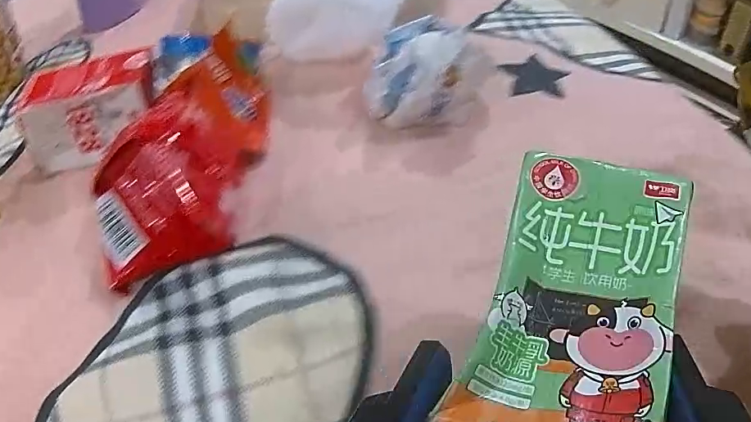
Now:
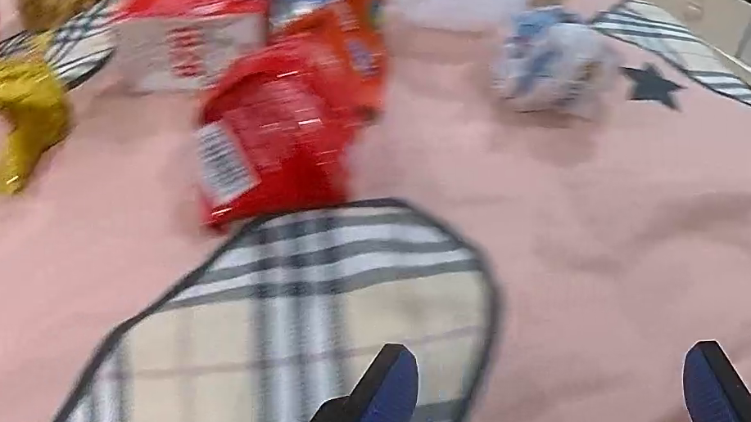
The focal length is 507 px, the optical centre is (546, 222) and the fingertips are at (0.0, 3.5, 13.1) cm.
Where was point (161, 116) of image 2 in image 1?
[70, 193]
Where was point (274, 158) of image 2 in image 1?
[158, 217]
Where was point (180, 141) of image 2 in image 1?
[89, 214]
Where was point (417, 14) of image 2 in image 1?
[293, 50]
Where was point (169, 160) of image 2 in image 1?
[81, 233]
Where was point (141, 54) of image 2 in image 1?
[47, 138]
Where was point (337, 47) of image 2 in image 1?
[211, 100]
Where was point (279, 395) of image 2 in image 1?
out of view
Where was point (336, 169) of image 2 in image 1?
[212, 219]
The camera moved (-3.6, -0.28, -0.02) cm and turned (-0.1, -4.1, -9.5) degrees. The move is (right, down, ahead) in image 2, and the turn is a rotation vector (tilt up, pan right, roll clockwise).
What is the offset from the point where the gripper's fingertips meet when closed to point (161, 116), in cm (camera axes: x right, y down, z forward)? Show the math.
Same point in image 1: (70, 193)
Lens distortion: too large to triangulate
Depth ≈ 18.4 cm
Right of the camera ≈ -18.1 cm
Down from the camera ≈ -5.0 cm
Offset = (right, down, depth) − fingertips = (-18.1, -5.0, 18.4) − (0.0, 3.5, 13.1) = (-18.1, -8.5, 5.3) cm
Is that point where the fingertips would close? no
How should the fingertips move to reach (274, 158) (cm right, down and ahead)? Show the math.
Same point in image 1: (158, 217)
Lens distortion: too large to triangulate
Depth ≈ 15.6 cm
Right of the camera ≈ -9.4 cm
Down from the camera ≈ -2.2 cm
Offset = (right, down, depth) − fingertips = (-9.4, -2.2, 15.6) − (0.0, 3.5, 13.1) = (-9.4, -5.7, 2.5) cm
Is that point where the fingertips would close? no
